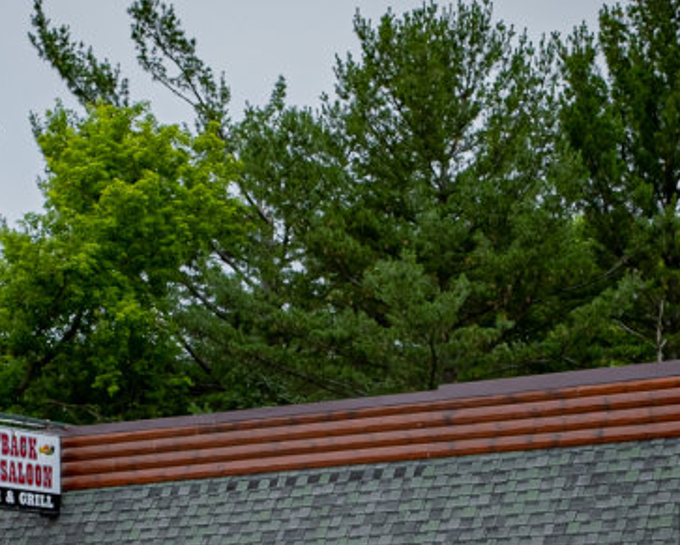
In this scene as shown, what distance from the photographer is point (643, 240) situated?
42783mm

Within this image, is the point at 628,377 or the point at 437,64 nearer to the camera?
the point at 628,377

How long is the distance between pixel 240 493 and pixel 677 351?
20104mm

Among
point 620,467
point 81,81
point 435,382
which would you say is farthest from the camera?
point 81,81

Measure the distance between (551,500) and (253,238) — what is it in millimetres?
25028

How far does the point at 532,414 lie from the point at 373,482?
6.70 ft

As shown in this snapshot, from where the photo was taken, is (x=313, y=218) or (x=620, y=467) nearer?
(x=620, y=467)

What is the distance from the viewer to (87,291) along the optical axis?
44.5 meters

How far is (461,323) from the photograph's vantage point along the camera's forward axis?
42723 millimetres

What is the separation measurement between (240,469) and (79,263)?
20.1 metres

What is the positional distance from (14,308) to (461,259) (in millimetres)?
9930

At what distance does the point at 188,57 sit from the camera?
51720mm

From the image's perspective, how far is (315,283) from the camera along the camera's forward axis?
44.7 m

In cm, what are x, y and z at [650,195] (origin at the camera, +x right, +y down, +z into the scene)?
(641, -157, 4392)

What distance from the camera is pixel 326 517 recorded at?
23469 mm

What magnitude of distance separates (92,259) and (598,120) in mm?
10970

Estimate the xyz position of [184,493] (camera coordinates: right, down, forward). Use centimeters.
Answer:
(-184, 262, 2477)

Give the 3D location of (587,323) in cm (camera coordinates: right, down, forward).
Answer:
(475, 98, 4065)

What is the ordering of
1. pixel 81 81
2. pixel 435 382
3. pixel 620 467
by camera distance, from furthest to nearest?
pixel 81 81, pixel 435 382, pixel 620 467

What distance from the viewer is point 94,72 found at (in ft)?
171

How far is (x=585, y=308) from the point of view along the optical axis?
40789mm

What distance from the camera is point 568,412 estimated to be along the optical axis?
22465mm

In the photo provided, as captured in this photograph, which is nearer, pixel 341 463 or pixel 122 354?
pixel 341 463
